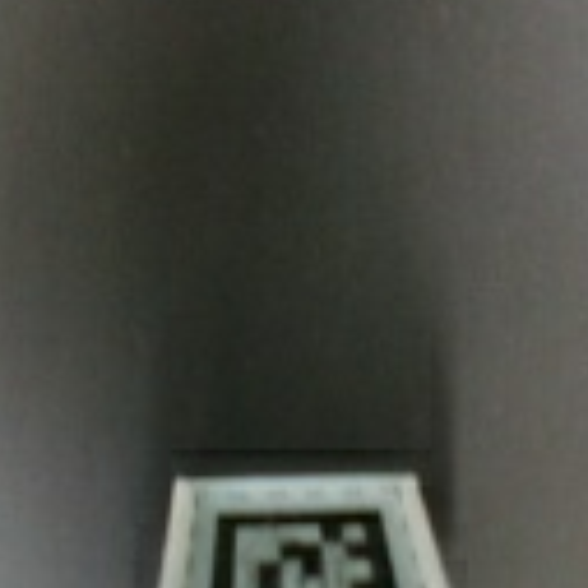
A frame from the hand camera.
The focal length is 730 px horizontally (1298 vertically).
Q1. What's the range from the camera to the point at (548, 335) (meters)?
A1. It's 0.091 meters away.

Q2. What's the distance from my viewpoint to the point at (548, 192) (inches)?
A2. The camera is 3.5 inches from the point at (548, 192).

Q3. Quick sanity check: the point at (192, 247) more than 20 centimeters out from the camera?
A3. no

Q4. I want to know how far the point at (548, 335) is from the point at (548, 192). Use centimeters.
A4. 1.0 centimeters

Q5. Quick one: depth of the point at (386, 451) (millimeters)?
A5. Its depth is about 92 millimeters.

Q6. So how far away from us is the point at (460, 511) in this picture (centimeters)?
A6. 9.4 centimeters from the camera.

